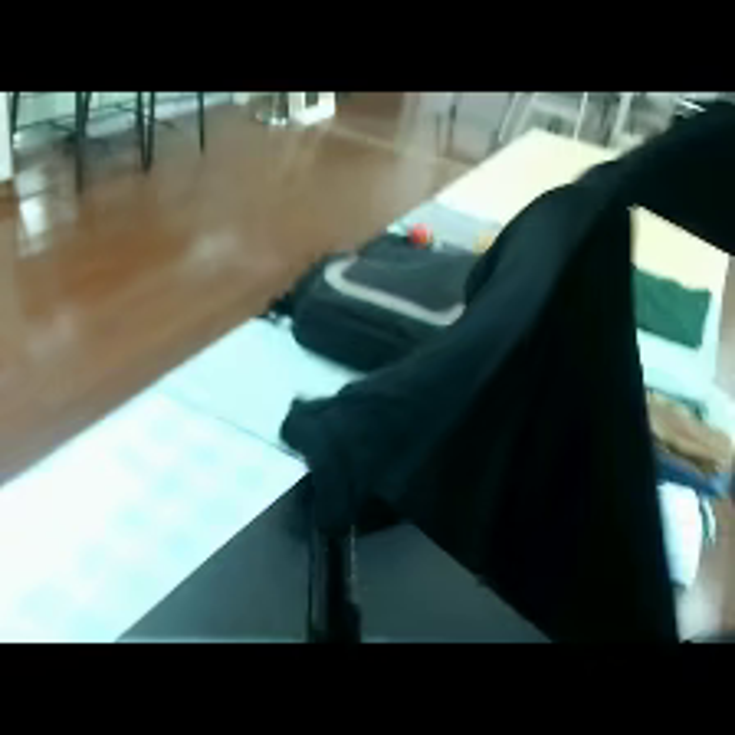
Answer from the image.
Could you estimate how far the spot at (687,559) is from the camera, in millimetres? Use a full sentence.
The range from the camera to the spot at (687,559) is 1074mm.
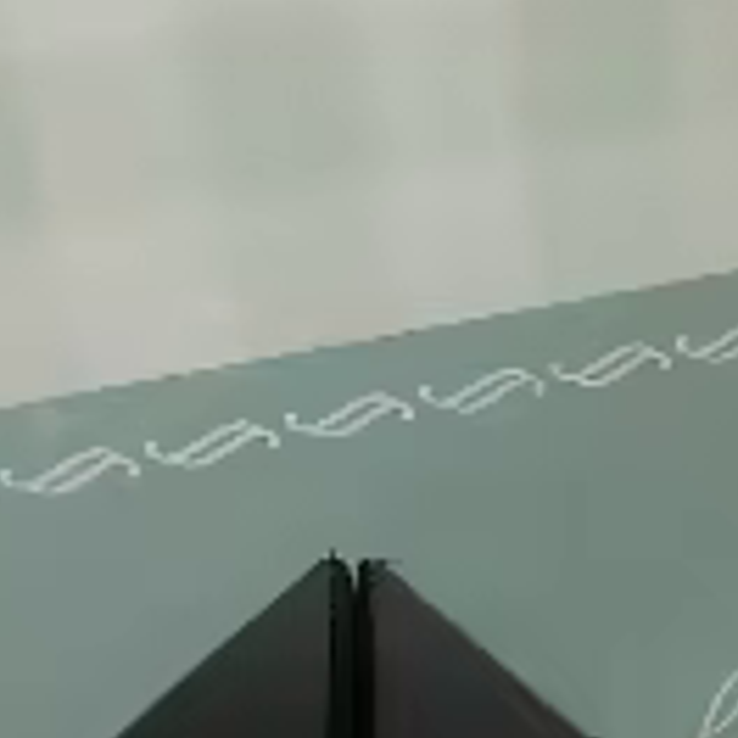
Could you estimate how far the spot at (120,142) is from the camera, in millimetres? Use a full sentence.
The range from the camera to the spot at (120,142) is 311mm.
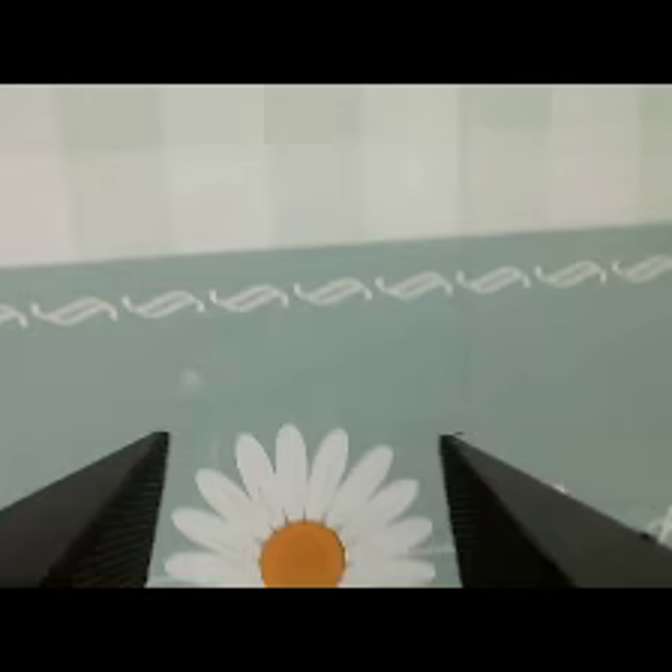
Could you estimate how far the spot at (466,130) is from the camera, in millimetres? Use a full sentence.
The range from the camera to the spot at (466,130) is 292mm.
